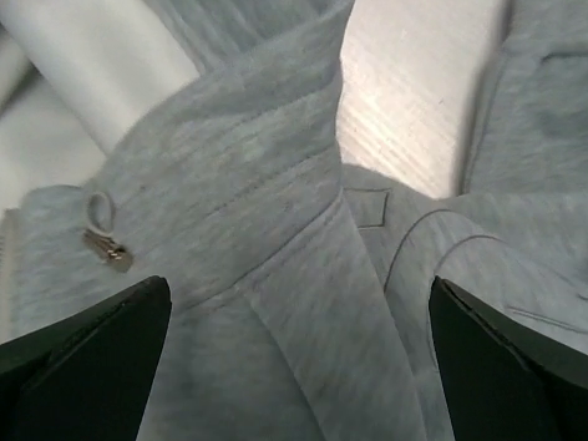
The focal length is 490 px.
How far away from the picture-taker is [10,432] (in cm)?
7.5

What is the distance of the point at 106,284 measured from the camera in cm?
19.3

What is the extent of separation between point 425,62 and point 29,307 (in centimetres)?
22.9

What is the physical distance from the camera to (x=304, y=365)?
17.9 cm

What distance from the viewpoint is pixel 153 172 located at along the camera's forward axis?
0.183 m

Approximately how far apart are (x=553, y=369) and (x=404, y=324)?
116 millimetres

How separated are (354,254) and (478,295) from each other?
0.051 meters

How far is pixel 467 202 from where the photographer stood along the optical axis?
25.7 cm

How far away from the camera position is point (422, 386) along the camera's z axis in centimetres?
20.0

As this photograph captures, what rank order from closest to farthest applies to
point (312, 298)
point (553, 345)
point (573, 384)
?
point (573, 384) < point (553, 345) < point (312, 298)

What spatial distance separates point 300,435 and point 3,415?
0.128 metres

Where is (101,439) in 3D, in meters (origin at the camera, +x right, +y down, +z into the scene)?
(-0.041, 0.047, 0.105)

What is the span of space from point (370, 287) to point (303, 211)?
38 millimetres

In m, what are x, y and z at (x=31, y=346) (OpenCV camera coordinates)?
(-0.048, 0.023, 0.091)

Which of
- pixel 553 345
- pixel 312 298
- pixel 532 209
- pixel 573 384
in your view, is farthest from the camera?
pixel 532 209

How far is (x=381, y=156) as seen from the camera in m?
0.275

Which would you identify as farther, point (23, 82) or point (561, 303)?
point (23, 82)

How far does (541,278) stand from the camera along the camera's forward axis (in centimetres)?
19.1

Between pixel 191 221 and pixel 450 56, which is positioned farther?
pixel 450 56

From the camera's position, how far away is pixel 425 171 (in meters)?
0.274

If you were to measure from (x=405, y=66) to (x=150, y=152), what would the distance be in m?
0.159

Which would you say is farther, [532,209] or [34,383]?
[532,209]

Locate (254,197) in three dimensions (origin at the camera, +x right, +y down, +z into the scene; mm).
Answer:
(-14, -8, 181)
